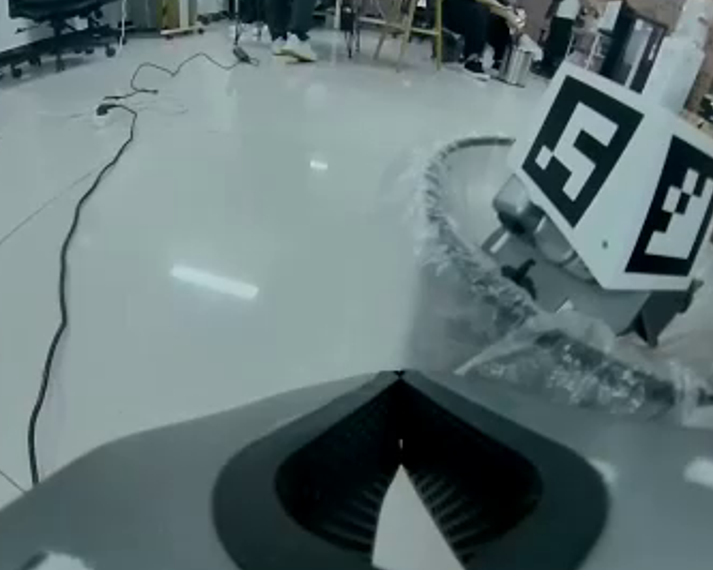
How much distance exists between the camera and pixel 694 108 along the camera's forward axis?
1573mm

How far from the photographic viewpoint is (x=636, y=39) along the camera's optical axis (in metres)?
1.883

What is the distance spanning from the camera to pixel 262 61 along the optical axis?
151.6 cm

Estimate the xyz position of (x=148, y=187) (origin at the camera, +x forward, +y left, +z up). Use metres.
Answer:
(0.591, 0.426, 0.180)

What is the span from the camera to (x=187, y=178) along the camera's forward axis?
0.624 m

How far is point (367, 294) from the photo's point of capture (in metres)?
0.463

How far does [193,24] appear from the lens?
2379 mm

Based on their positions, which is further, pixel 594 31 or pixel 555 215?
pixel 594 31

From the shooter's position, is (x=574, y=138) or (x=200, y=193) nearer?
(x=574, y=138)

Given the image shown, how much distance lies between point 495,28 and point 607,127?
2.845 m

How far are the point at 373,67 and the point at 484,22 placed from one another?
1.029m

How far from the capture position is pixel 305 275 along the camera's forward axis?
1.569 ft

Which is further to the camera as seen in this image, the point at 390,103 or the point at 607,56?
the point at 607,56

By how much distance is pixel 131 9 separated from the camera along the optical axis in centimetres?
225.6

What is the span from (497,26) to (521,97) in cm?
85.4

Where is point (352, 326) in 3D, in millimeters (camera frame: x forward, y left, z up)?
(424, 6, -54)

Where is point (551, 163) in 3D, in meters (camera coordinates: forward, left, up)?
(0.120, -0.086, 0.052)

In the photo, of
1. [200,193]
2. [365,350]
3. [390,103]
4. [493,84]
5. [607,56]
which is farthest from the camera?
[607,56]

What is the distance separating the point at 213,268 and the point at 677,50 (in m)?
3.413

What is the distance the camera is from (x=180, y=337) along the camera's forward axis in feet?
1.273

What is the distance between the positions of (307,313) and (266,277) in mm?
88

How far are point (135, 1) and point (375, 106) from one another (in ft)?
10.887

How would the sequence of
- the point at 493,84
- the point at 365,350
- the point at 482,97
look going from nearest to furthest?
the point at 365,350, the point at 482,97, the point at 493,84
